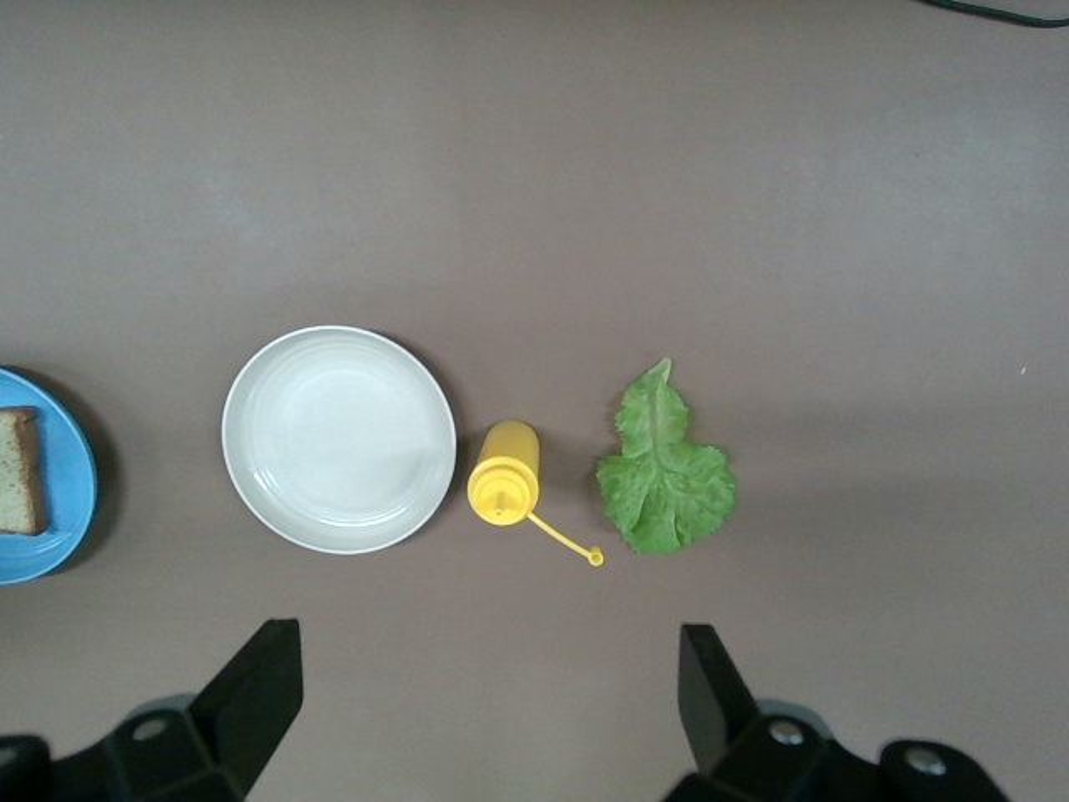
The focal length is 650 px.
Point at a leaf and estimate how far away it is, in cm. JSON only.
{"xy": [665, 485], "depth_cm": 56.4}
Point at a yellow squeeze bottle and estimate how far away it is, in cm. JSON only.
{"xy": [503, 483], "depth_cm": 42.2}
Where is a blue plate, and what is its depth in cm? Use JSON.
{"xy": [69, 472], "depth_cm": 56.0}
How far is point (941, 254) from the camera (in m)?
0.539
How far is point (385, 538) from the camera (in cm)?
56.1
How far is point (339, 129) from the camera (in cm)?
52.3
